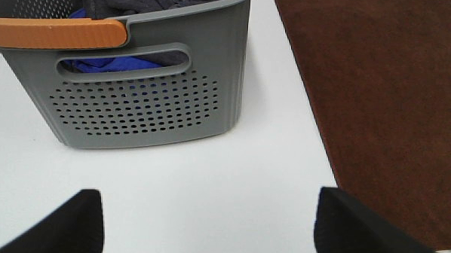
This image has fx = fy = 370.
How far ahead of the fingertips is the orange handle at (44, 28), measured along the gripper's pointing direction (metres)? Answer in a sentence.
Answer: The forward offset of the orange handle at (44, 28) from the gripper's fingertips along the gripper's axis is 0.209 m.
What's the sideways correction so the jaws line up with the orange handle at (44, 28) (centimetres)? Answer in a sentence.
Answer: Taken left-right from the claw, the orange handle at (44, 28) is located 12.9 cm to the left.
